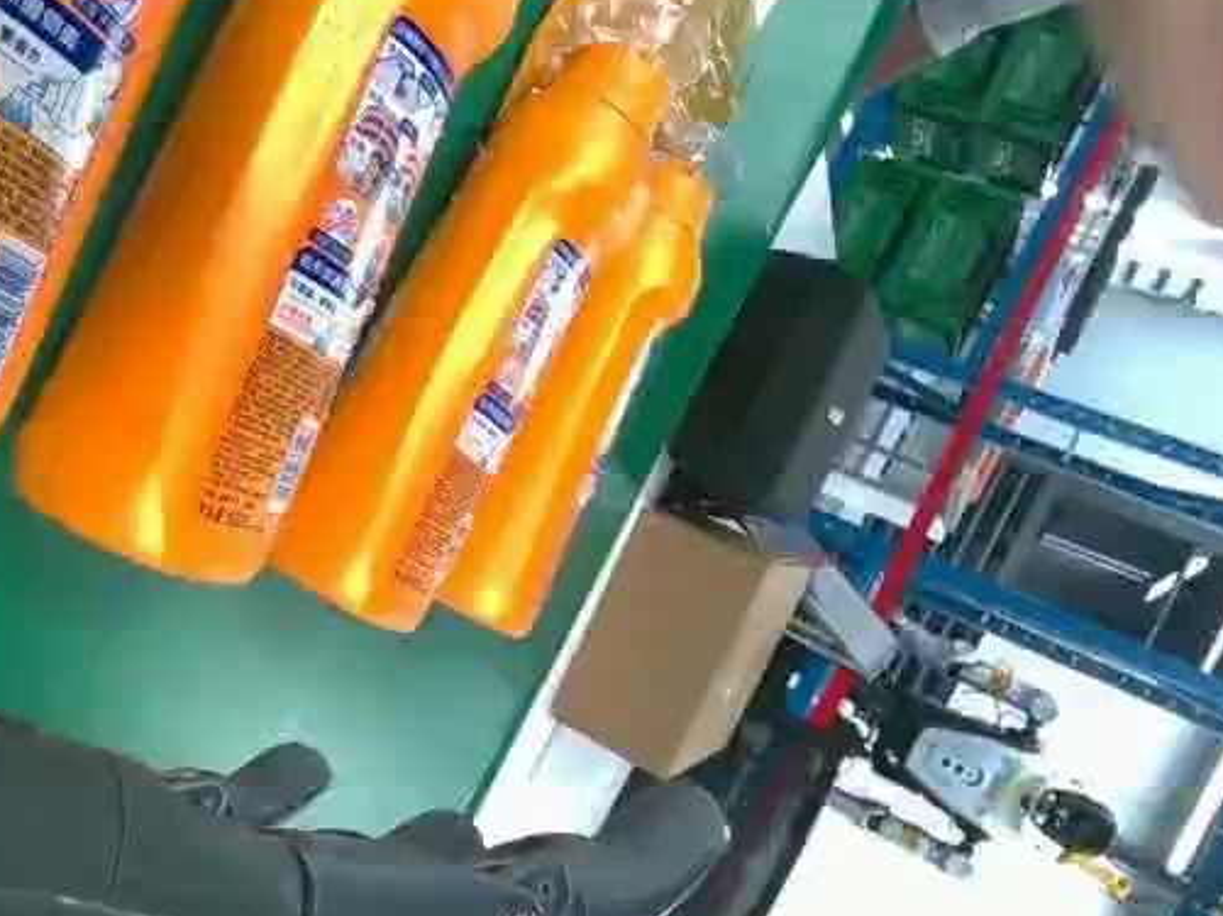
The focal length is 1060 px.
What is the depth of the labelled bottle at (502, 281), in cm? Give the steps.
Physical size ≈ 27.0 cm
Endpoints: (332, 600), (628, 46)
Apparent size = √((628 - 332)² + (600 - 46)²) = 628 px
Depth = focal length · physical size / apparent size = 1060 · 27.0 / 628 = 45.6 cm
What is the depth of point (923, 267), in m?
2.513
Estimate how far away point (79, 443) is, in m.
0.308
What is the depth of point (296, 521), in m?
0.426
